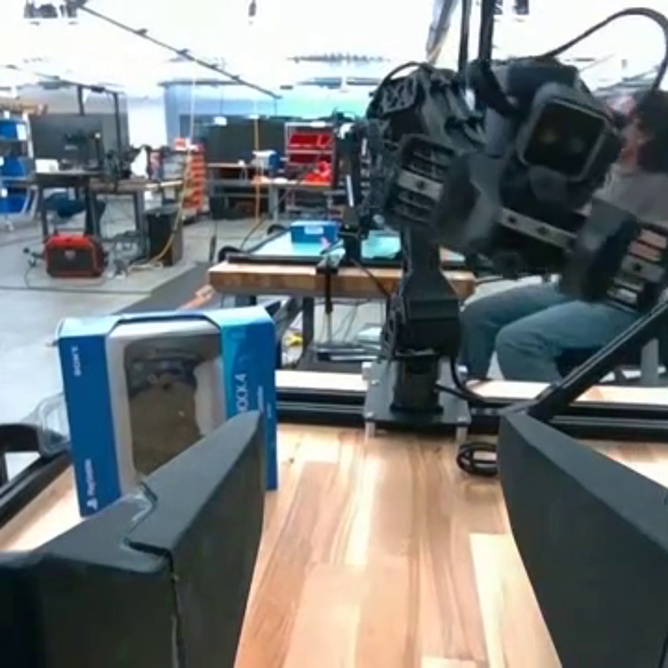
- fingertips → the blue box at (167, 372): 44.9 centimetres
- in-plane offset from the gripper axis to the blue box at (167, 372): 16.6 centimetres to the left, 15.2 centimetres down
